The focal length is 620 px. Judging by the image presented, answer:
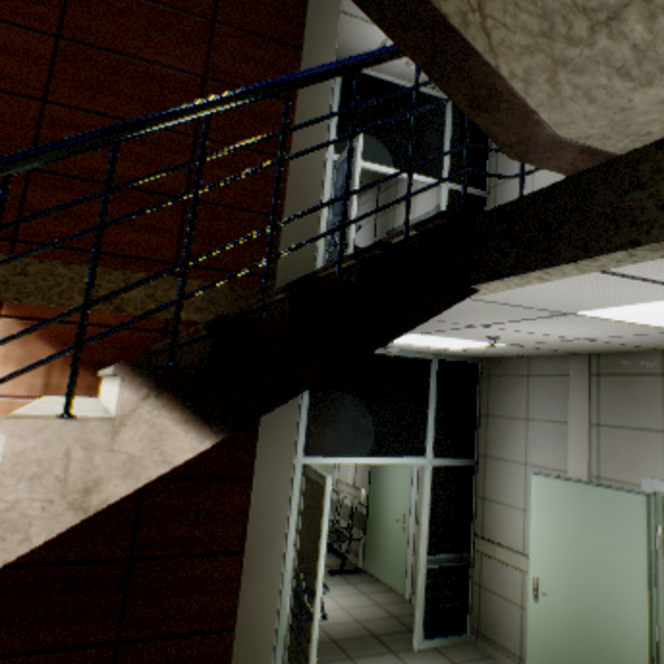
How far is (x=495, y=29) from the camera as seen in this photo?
145cm

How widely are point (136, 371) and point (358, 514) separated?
940cm

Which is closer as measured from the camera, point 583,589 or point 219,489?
point 219,489

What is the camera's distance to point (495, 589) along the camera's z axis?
722 centimetres

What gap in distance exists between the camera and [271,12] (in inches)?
201

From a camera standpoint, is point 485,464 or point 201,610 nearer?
point 201,610

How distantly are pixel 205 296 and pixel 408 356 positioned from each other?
335cm

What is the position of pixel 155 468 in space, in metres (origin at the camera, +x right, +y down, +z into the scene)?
(-0.51, 0.39, 2.05)

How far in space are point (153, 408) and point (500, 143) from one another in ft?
4.41

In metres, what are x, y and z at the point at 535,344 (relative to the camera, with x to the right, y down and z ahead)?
(1.88, 0.10, 5.46)

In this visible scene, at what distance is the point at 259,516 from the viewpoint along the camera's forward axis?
4841 millimetres

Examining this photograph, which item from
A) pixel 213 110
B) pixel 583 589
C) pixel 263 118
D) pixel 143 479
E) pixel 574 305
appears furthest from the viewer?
pixel 583 589

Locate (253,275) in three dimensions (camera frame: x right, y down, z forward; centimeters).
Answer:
(-57, -47, 494)

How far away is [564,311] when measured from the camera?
11.3 feet

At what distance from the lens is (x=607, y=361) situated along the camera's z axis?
19.0 ft

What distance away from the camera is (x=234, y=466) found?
4827 mm

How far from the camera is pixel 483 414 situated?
7744 millimetres

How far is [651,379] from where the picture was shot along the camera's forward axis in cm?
526

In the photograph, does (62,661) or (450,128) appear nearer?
(62,661)

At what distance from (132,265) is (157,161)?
803mm

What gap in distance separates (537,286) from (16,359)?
11.1 feet

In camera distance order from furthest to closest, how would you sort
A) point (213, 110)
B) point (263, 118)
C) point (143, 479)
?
1. point (263, 118)
2. point (213, 110)
3. point (143, 479)

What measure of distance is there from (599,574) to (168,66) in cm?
563
